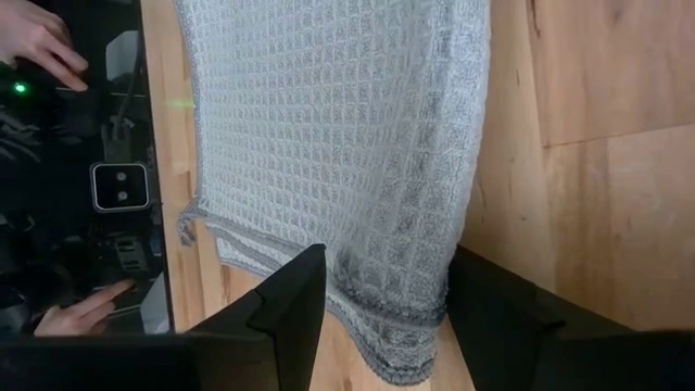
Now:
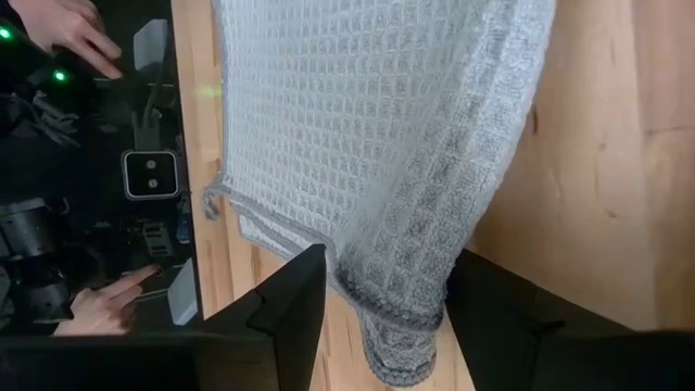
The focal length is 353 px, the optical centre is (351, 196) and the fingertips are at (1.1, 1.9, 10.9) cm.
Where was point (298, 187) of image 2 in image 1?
[272, 200]
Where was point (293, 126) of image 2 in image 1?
[265, 141]
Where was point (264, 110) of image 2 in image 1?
[236, 129]
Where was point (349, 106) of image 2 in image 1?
[316, 116]
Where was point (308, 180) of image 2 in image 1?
[282, 193]
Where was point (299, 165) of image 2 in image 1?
[272, 179]
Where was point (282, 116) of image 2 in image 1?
[254, 133]
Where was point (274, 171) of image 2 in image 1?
[248, 187]
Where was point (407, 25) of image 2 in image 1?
[365, 35]
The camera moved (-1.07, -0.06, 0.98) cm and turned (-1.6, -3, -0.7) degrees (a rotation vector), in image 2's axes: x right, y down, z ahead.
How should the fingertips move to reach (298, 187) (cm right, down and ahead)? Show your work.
Same point in image 1: (272, 200)
Lens distortion: small
With the camera's turn undone = (272, 200) rotated by (1.6, 3, 0.7) degrees = (291, 189)
Disparity in x = 291 - 298 = -7 px, too small to triangulate
Depth by eye ≈ 17.5 cm
Right of the camera = (x - centre x) * depth / focal length = (298 - 351) * 17.5 / 353 = -2.6 cm
Down from the camera = (y - centre y) * depth / focal length = (187 - 196) * 17.5 / 353 = -0.4 cm
Offset = (right, down, depth) - fingertips = (-2.6, -0.4, 17.5) - (1.1, 1.9, 10.9) = (-3.7, -2.3, 6.6) cm
Between the fingers? no
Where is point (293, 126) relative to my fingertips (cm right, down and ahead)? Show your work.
Same point in image 1: (265, 141)
Lens distortion: small
With the camera's turn undone = (265, 141) rotated by (1.6, 3, 0.7) degrees = (285, 131)
Disparity in x = 285 - 293 = -8 px, too small to triangulate
Depth by eye ≈ 17.6 cm
Right of the camera = (x - centre x) * depth / focal length = (293 - 351) * 17.6 / 353 = -2.9 cm
Down from the camera = (y - centre y) * depth / focal length = (126 - 196) * 17.6 / 353 = -3.5 cm
Offset = (right, down, depth) - fingertips = (-2.9, -3.5, 17.6) - (1.1, 1.9, 10.9) = (-4.0, -5.4, 6.7) cm
Between the fingers? no
